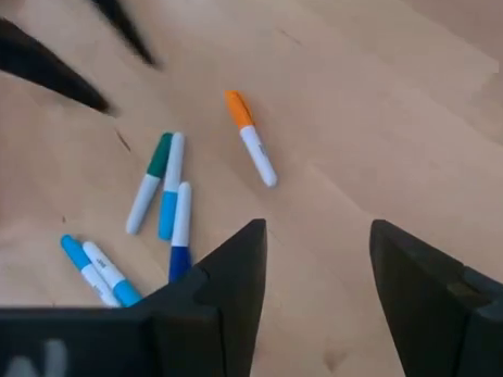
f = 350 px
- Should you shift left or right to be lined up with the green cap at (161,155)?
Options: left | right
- left
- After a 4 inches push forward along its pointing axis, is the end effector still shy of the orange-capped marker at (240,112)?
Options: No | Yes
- Yes
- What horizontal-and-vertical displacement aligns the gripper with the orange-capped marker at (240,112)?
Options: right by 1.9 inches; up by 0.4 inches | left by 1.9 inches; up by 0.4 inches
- left by 1.9 inches; up by 0.4 inches
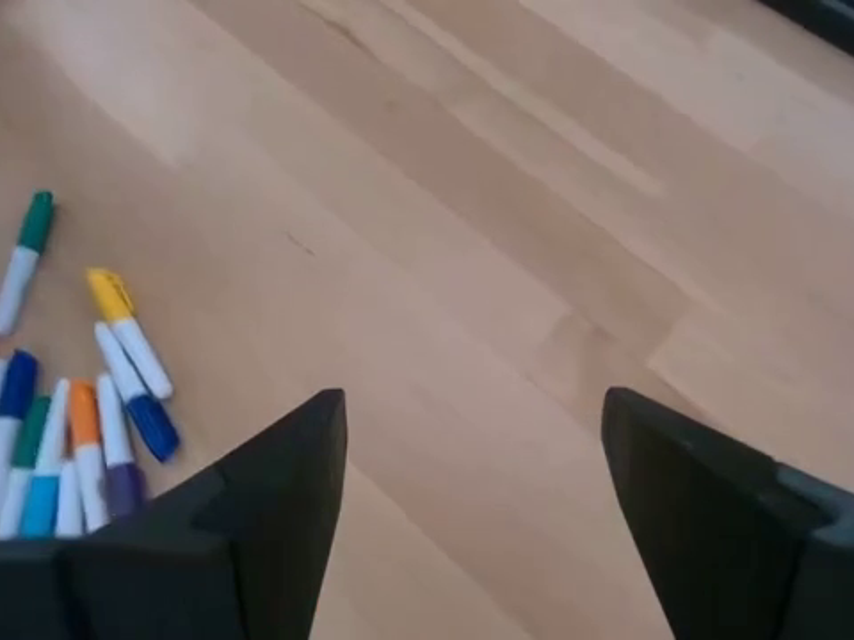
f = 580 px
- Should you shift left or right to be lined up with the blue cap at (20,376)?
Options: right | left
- left
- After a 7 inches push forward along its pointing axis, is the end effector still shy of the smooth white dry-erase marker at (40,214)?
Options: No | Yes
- Yes
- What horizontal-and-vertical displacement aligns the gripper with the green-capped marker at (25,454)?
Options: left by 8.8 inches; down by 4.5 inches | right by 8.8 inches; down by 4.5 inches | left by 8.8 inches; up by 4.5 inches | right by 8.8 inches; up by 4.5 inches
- left by 8.8 inches; down by 4.5 inches
